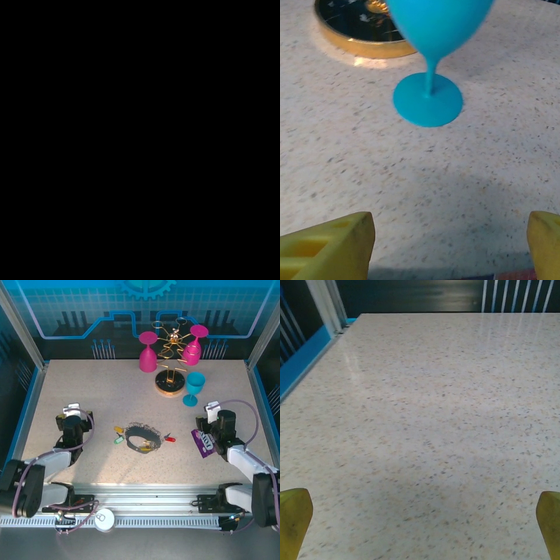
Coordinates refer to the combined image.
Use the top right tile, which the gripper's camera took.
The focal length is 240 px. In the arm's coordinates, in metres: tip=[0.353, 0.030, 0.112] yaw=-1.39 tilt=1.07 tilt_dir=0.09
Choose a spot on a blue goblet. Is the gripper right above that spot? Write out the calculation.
Blue goblet: pixel (428, 98)
Going straight down, the gripper lands at: (429, 259)
Gap right in the picture ≈ -0.006 m
Gap up in the picture ≈ 0.150 m
Picture right, in the arm's axes = (cos(yaw), sin(yaw)) = (cos(-1.39), sin(-1.39)) = (0.180, -0.984)
Picture up, in the arm's axes = (-sin(yaw), cos(yaw)) = (0.984, 0.180)
Move = gap right × picture right + gap up × picture up = -0.006 × (0.180, -0.984) + 0.150 × (0.984, 0.180) = (0.147, 0.033) m
Target = tip + move = (0.353, 0.030) + (0.147, 0.033) = (0.500, 0.063) m
Distance to move = √(0.147² + 0.033²) = 0.151 m
Lined up (within 0.02 m)? 0.151 ≥ 0.02, so no
